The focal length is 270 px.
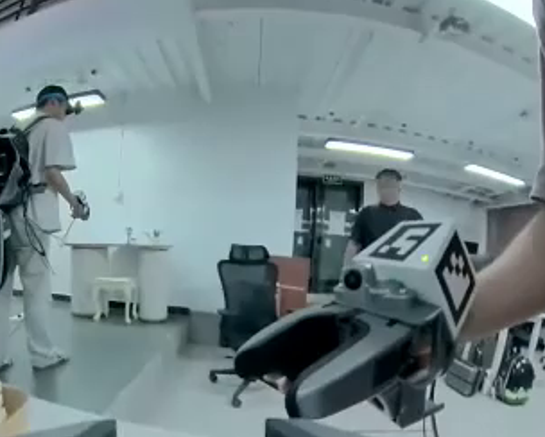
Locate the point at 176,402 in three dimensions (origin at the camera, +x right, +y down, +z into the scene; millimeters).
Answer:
(-589, 1220, 1436)

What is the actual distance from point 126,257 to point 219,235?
3.312 feet

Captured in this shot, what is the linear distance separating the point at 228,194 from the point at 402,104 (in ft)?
7.638

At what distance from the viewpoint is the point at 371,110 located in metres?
3.497

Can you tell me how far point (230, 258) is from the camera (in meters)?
2.209

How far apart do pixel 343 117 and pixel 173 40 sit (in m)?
2.332

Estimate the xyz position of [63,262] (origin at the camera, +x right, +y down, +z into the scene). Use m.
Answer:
(-2.480, 0.418, 2.584)

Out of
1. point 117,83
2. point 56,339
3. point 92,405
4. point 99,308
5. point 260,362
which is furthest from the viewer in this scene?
point 117,83

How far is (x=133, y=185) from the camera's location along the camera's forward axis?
276.7cm

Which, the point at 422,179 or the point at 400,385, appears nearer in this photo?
the point at 400,385

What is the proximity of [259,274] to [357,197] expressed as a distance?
4.137 meters

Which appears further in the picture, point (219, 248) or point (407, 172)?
point (407, 172)

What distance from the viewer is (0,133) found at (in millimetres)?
919

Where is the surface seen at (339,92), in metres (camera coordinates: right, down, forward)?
(0.793, -1.434, 3.181)

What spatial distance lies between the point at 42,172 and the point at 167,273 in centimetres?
157.6

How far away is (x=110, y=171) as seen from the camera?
2.750 m

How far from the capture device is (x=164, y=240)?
2733 mm

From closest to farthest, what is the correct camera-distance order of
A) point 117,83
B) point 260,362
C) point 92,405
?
point 260,362, point 92,405, point 117,83

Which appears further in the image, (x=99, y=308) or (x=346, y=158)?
(x=346, y=158)

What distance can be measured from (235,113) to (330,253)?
3559 millimetres

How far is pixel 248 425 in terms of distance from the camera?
1366 mm

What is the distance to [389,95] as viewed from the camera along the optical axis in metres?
3.148

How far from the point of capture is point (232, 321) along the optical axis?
1.805 m
